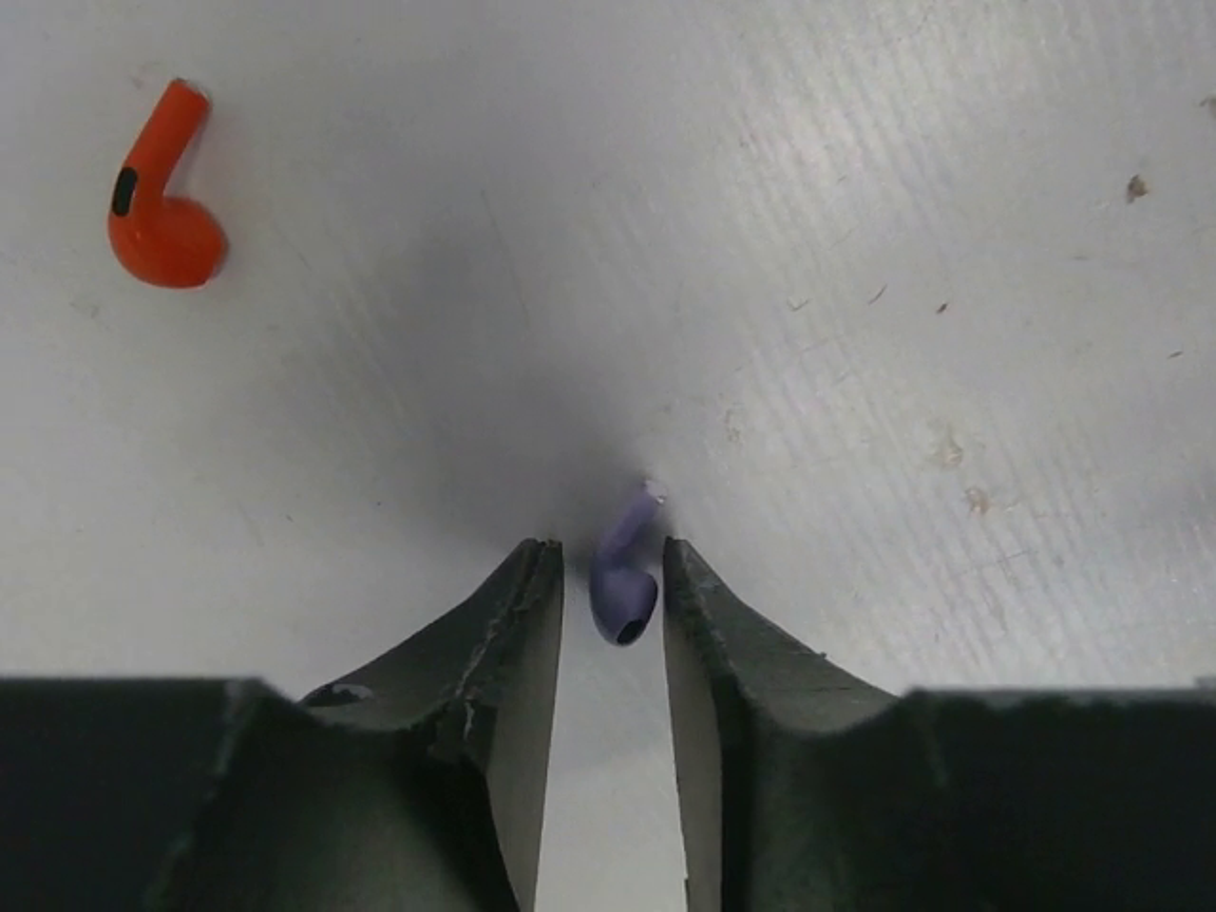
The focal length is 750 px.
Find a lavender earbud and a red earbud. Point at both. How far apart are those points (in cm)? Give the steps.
Lavender earbud: pixel (626, 576), depth ≈ 15.0 cm
Red earbud: pixel (154, 189), depth ≈ 11.7 cm
Gap in the image plane ≈ 10.1 cm
Depth gap = 15.0 − 11.7 = 3.3 cm
Distance = √(gap in the image plane² + depth gap²) = √(10.1² + 3.3²) = 10.6 cm
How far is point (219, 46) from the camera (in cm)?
11.8
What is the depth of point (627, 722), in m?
0.170
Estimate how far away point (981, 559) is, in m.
0.151
